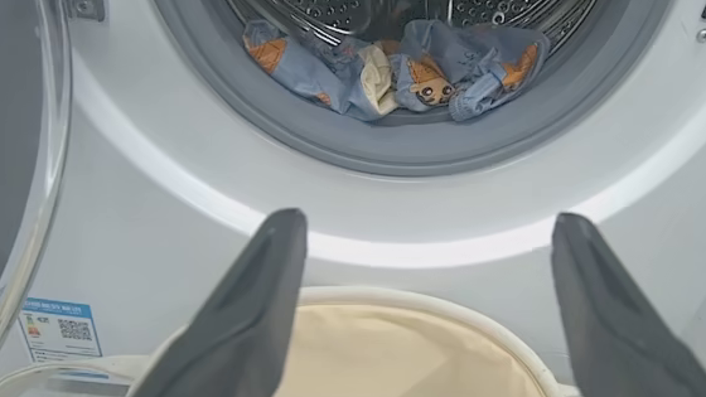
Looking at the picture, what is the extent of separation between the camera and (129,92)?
45.4 cm

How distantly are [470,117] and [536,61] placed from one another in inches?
2.67

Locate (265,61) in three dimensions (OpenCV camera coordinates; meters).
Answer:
(-0.064, -0.103, 0.483)

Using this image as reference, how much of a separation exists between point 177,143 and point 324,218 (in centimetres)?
12.3

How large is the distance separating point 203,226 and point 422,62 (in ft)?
0.716

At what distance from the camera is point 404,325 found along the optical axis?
1.713 feet

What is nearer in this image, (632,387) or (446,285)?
(632,387)

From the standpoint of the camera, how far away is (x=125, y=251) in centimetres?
52.0

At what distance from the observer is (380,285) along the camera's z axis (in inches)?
20.39

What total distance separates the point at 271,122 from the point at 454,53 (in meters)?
0.184

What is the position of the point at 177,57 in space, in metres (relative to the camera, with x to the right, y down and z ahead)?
(-0.115, -0.094, 0.436)

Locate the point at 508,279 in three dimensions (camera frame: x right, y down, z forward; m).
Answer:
(0.131, 0.069, 0.502)

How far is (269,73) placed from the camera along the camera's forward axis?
0.490m

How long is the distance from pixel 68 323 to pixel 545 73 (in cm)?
46.0

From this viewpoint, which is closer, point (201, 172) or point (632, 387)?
point (632, 387)

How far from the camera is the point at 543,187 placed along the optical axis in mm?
468

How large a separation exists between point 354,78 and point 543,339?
288 millimetres

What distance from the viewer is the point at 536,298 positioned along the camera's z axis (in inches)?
20.20

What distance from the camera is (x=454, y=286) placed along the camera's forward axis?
0.512 m

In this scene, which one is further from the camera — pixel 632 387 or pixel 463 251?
pixel 463 251

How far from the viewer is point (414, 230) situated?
1.648 ft
